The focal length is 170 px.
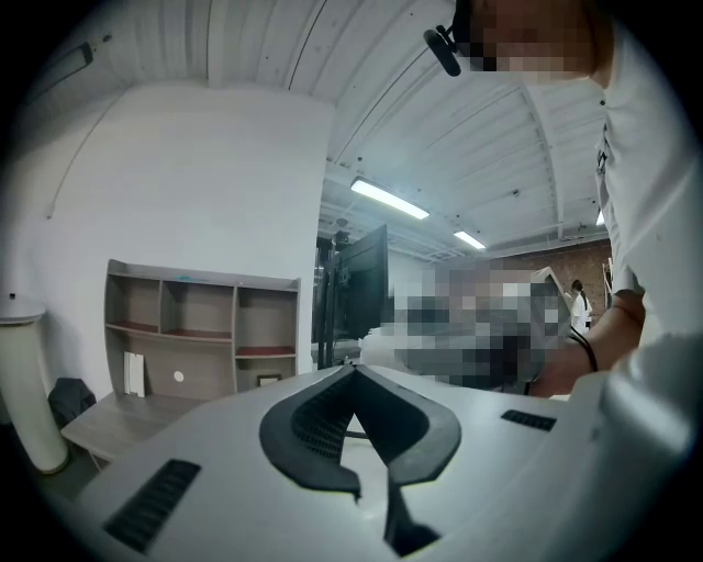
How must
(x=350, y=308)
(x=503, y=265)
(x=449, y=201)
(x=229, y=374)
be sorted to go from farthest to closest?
(x=503, y=265)
(x=449, y=201)
(x=350, y=308)
(x=229, y=374)

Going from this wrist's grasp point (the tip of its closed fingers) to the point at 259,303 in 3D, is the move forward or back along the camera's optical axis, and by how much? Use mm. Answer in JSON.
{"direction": "forward", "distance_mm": 607}

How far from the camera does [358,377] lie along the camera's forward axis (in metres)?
0.099

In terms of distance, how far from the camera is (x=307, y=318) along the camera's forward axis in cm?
82.2

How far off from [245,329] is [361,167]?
2.158m

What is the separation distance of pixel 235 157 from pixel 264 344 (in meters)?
1.023

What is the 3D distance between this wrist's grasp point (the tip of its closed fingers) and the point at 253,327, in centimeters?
76.2

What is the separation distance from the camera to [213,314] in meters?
0.610

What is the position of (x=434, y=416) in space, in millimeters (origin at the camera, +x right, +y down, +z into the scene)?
(31, 50, 47)

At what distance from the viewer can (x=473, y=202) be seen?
7.354ft

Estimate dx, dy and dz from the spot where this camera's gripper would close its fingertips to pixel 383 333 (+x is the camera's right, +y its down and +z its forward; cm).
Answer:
(2.8, 0.4, 6.7)

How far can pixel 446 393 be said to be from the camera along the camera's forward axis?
63mm

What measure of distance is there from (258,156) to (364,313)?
1.169 meters

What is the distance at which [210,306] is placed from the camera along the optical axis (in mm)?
606

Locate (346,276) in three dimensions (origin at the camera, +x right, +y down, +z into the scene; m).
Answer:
(-0.036, -0.041, 1.167)

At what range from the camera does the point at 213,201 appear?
630mm

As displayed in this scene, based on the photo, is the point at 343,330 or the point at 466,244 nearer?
the point at 343,330

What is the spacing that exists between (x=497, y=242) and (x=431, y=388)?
5.292 metres

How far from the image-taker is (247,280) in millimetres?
689

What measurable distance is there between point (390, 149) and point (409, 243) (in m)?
2.754

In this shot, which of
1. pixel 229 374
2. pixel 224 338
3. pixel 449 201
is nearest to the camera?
pixel 224 338

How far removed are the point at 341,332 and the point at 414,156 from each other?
2082 mm

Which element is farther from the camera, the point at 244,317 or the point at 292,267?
the point at 292,267

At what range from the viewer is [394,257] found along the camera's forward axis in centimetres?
427.8

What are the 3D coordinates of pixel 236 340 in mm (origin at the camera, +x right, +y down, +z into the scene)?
(-478, 247, 586)

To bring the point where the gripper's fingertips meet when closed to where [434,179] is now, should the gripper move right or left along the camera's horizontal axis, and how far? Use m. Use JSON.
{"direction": "right", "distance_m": 1.135}

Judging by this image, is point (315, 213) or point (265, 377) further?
point (315, 213)
